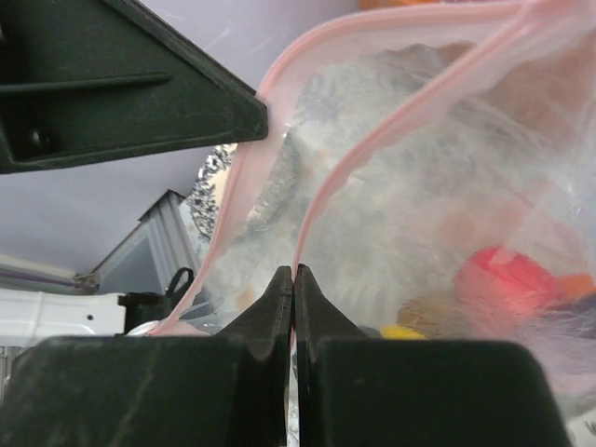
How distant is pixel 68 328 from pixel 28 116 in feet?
1.15

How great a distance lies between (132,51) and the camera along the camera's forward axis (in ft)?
0.37

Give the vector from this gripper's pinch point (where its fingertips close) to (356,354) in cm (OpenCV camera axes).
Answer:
(0.7, -0.8, -11.6)

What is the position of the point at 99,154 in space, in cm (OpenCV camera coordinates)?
(-6.4, -2.4, 11.8)

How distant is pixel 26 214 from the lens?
2.059 feet

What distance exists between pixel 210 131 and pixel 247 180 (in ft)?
0.09

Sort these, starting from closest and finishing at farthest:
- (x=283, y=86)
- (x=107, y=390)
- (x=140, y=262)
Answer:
1. (x=107, y=390)
2. (x=283, y=86)
3. (x=140, y=262)

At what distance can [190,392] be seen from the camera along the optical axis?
31 mm

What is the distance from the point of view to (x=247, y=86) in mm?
128

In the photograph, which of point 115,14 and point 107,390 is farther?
point 115,14

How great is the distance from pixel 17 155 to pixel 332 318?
0.10 m

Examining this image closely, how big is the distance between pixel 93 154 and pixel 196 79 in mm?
41

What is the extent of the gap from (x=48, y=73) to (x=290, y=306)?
10.1 cm

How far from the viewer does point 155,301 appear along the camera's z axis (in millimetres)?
464

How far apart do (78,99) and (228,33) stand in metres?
0.52

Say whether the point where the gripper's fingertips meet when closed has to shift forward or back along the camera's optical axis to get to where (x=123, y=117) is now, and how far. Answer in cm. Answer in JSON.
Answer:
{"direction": "back", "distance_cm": 3.1}

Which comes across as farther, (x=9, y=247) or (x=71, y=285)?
(x=71, y=285)

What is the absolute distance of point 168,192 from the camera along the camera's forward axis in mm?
730

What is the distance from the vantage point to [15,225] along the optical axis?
63.5 centimetres

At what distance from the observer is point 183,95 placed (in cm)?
11.9

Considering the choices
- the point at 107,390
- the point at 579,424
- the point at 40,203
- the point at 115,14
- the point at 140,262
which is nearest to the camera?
the point at 107,390

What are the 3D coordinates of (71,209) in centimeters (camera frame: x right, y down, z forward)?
(-41.3, -3.4, 66.0)

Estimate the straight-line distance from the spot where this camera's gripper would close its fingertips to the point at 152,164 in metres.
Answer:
0.60

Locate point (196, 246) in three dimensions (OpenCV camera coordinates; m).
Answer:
(-0.177, 0.033, 0.634)

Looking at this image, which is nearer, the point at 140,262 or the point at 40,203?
the point at 40,203

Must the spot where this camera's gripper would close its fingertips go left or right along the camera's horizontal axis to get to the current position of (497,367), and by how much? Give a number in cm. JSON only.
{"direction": "right", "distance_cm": 1.9}

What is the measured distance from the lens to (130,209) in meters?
0.72
